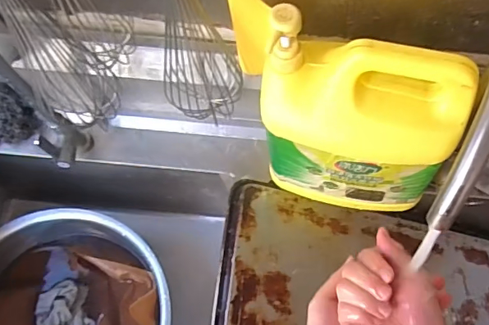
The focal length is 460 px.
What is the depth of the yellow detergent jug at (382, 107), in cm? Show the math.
Opposite edges: (261, 77), (462, 136)
True size ~ 24.2 cm
Size in pixels = sqrt((462 - 261)**2 + (136 - 77)**2) = 209 px
Distance from the camera = focal length * true size / size in pixels = 460 * 24.2 / 209 = 53.3 cm
